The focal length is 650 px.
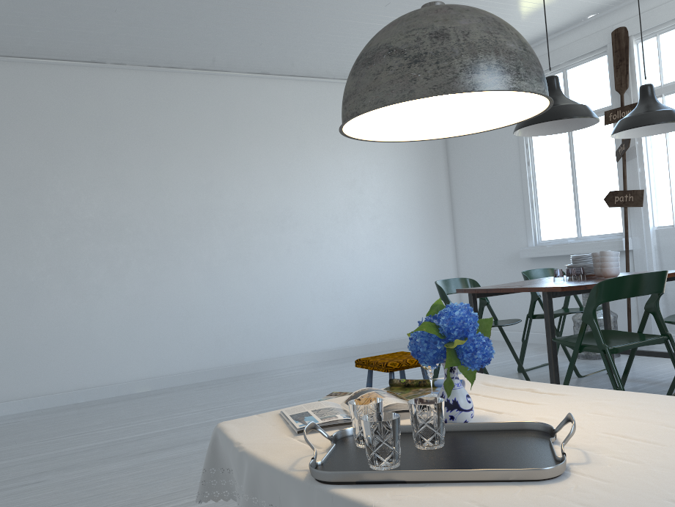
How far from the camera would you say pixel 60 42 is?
6487 mm

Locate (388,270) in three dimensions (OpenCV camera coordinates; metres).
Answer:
(0.69, 0.23, 8.92)

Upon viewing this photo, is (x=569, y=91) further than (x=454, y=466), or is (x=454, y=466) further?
(x=569, y=91)

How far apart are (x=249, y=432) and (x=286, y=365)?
242 inches

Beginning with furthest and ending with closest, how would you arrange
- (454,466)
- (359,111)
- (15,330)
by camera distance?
(15,330)
(359,111)
(454,466)

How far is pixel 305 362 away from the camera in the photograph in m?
8.19

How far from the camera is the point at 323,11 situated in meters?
6.36

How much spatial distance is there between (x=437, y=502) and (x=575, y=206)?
22.9 ft

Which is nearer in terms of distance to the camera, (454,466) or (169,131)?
(454,466)

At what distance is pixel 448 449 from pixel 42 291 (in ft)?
20.2

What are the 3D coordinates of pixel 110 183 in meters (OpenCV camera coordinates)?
(-2.52, -0.78, 7.18)

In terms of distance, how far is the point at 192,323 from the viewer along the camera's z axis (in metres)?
7.53

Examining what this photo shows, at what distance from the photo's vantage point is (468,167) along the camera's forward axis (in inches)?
360

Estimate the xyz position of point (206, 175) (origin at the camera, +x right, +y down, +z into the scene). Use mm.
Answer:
(-1561, -923, 7728)

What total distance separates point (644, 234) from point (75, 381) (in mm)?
6210

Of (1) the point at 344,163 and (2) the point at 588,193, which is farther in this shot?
(1) the point at 344,163

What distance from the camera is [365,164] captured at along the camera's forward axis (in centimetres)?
884

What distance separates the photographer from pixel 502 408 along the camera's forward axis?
203cm

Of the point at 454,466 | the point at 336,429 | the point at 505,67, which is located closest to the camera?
the point at 454,466

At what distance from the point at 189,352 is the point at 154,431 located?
2294 mm

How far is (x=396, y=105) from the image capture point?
2.13 m

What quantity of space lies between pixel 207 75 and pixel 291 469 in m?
6.92

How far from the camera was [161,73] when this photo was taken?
7544mm
